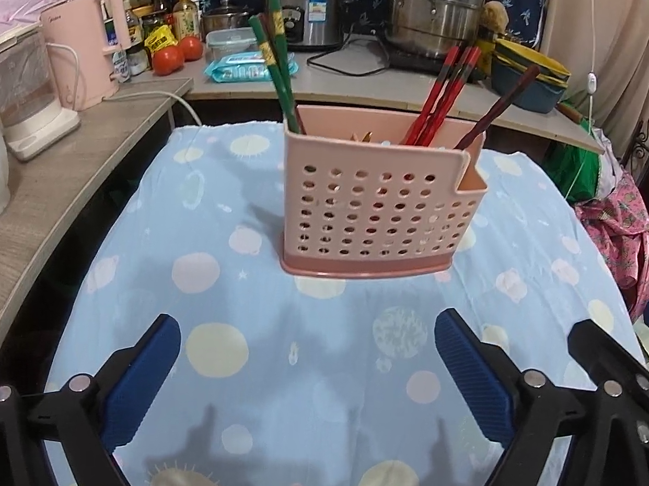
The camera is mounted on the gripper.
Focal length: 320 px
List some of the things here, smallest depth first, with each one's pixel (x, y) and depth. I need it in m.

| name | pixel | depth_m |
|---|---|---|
| green chopsticks | [277, 68] | 0.213 |
| red chopsticks | [468, 60] | 0.236 |
| pink plastic basket | [357, 205] | 0.256 |
| red chopsticks | [418, 126] | 0.266 |
| blue wet wipes pack | [244, 66] | 0.629 |
| red tomato | [167, 60] | 0.683 |
| red tomato | [192, 48] | 0.763 |

